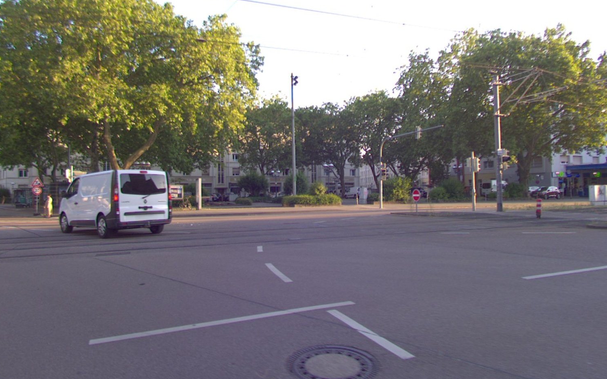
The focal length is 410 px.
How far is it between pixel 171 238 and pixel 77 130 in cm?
3046

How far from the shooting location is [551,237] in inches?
418

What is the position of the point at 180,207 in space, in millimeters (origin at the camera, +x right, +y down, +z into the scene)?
(-3667, 514, 12055)

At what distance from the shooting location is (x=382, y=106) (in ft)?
216

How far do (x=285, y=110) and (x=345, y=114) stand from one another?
35.3 feet

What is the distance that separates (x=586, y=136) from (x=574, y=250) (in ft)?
143

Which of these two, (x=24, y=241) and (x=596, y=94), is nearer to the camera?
(x=24, y=241)

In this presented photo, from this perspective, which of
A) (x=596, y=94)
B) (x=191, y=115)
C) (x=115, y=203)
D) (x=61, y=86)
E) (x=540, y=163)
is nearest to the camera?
(x=115, y=203)

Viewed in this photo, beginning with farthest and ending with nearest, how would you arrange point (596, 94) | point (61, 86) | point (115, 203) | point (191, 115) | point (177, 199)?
point (596, 94), point (191, 115), point (61, 86), point (177, 199), point (115, 203)

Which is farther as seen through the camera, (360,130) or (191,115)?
(360,130)

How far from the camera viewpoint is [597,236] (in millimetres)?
10665

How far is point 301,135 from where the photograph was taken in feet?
249

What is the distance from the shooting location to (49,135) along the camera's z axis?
42.2m

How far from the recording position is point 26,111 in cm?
2951

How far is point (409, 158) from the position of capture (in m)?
60.9

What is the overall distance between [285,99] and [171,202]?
193 ft

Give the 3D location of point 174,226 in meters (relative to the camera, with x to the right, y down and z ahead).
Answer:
(-3.73, 1.04, 11.72)

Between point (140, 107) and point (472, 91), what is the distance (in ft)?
121

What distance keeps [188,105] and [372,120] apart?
3954cm

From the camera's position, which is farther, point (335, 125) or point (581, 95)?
point (335, 125)

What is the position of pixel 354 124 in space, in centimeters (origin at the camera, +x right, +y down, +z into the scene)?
(863, -1060, 6757)

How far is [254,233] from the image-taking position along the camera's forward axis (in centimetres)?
1291

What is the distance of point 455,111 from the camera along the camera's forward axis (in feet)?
151
